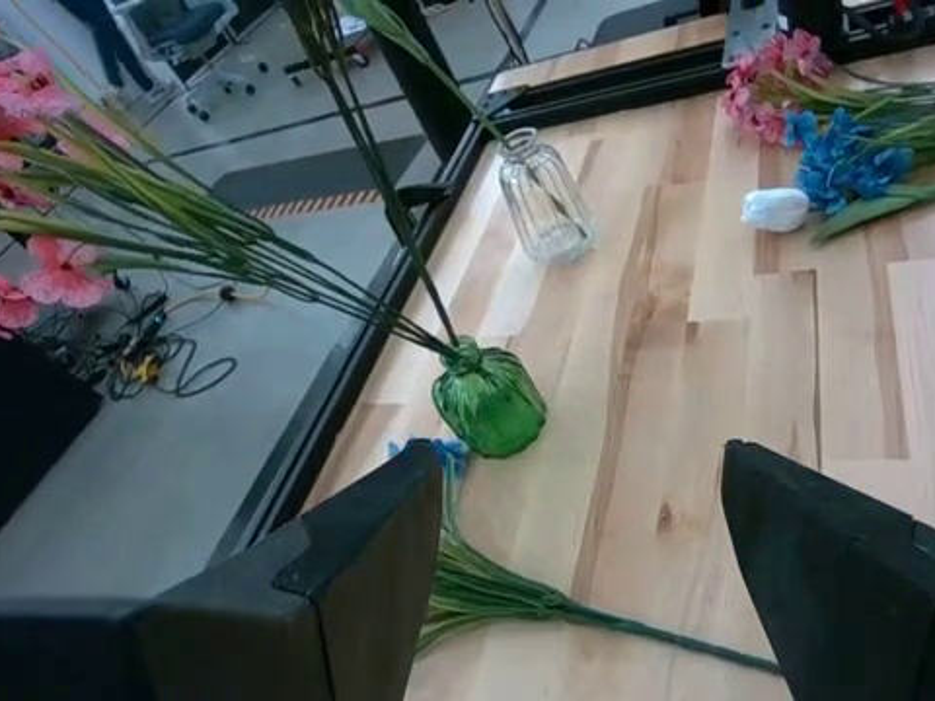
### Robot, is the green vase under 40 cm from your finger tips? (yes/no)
Yes

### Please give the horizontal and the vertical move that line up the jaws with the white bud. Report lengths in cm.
right: 17.3 / up: 0.0

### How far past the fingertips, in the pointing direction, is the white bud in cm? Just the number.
38.1

